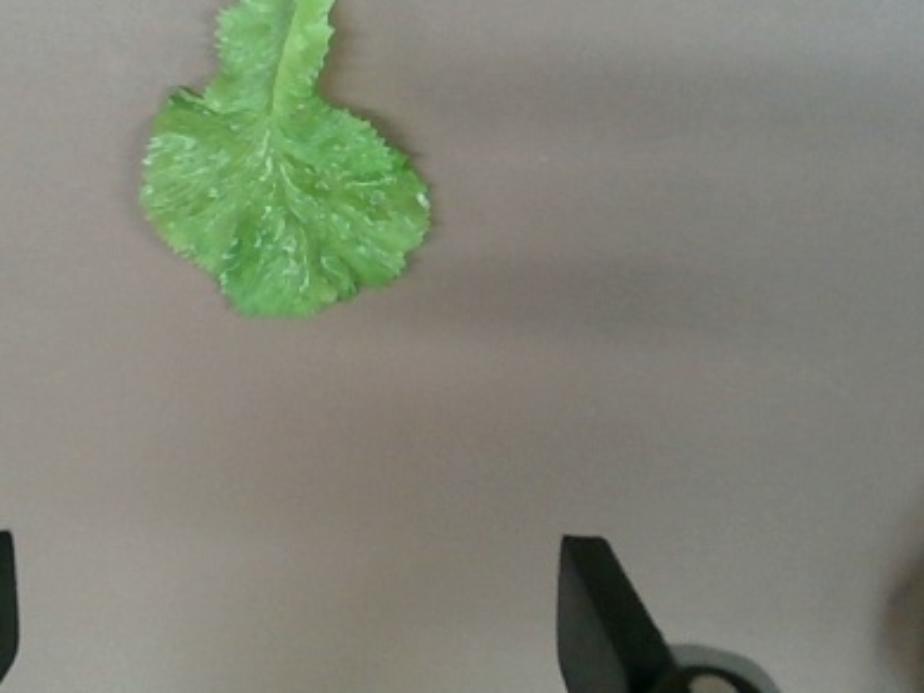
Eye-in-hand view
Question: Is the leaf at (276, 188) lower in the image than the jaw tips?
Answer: no

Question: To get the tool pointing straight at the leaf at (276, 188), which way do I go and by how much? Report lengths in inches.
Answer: left: 0.8, up: 2.5

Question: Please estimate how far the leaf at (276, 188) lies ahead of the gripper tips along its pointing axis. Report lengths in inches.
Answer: 10.3

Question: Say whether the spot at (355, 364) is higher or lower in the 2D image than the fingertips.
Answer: higher

